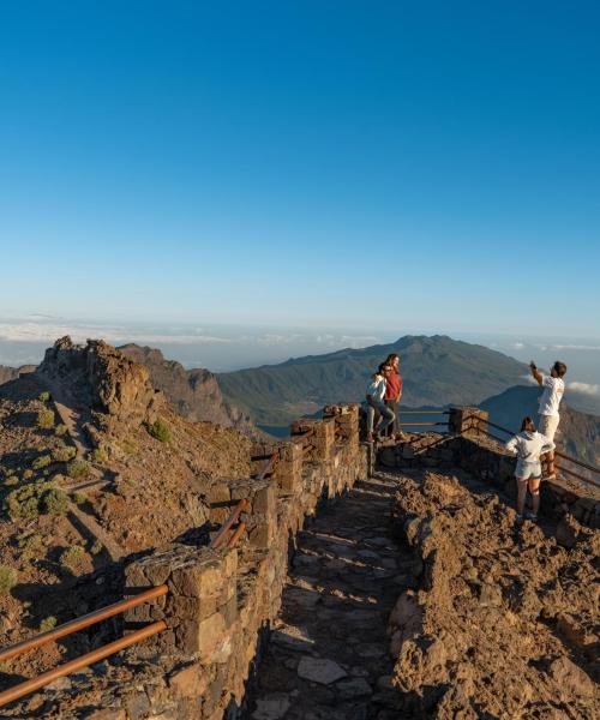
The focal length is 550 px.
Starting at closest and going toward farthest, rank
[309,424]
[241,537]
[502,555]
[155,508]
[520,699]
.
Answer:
[520,699], [241,537], [502,555], [309,424], [155,508]

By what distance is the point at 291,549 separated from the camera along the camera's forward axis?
8.99m

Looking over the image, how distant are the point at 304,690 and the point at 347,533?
4.84 meters

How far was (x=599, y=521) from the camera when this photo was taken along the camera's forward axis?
10484 millimetres

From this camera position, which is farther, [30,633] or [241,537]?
[30,633]

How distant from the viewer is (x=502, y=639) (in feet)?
21.3

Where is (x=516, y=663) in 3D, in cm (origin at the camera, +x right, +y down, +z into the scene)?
(237, 331, 599)

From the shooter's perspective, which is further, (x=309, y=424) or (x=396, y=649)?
(x=309, y=424)

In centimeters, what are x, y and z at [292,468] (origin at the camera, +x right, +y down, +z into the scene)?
(-14, 191, 960)

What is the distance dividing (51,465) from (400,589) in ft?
67.3

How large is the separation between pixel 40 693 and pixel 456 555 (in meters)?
5.73

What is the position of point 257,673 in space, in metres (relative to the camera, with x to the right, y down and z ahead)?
(-0.48, 3.52, 6.13)

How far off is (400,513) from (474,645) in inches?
177

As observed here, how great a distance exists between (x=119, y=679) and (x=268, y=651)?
9.77 ft

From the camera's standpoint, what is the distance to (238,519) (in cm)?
727

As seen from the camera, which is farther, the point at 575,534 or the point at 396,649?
the point at 575,534

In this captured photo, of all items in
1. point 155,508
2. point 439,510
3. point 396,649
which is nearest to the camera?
point 396,649

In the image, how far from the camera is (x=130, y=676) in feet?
13.7

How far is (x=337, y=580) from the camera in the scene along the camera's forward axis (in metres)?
8.60

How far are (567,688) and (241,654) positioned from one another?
3517 mm

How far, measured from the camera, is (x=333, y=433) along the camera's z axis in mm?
13039

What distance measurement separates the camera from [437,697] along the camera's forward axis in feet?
15.8

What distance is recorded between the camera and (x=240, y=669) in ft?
18.1
